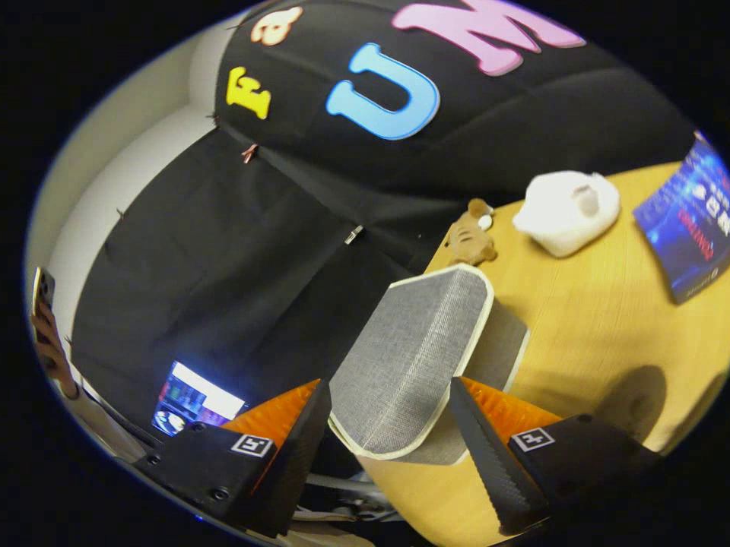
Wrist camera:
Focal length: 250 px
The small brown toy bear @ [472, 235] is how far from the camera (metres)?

0.544 m

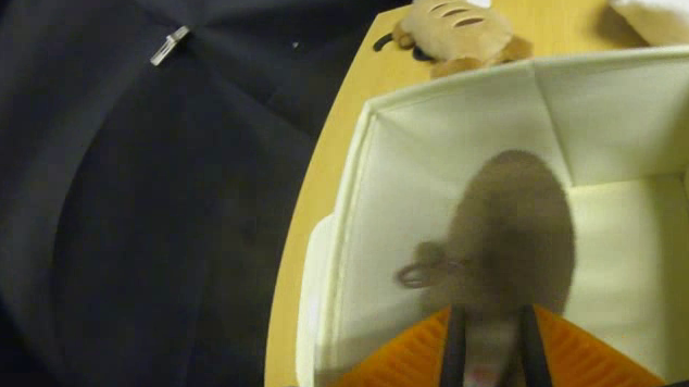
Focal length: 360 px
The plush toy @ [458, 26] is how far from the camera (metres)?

0.336 m

